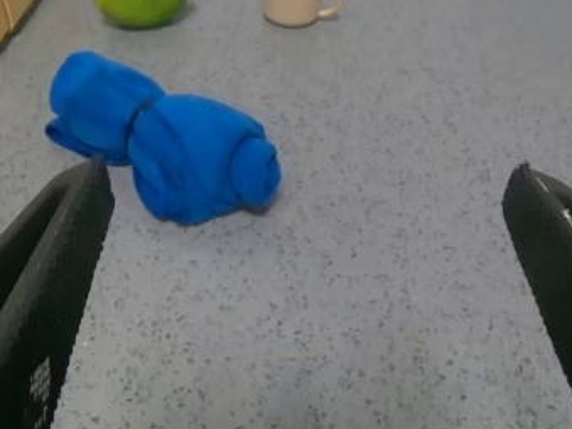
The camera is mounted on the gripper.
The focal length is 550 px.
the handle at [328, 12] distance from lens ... 527 millimetres
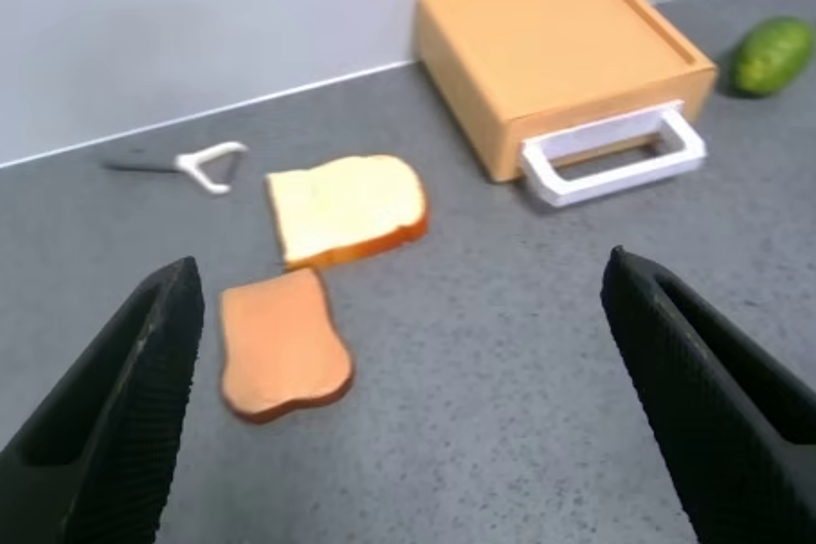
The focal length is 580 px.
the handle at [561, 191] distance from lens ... 471 millimetres
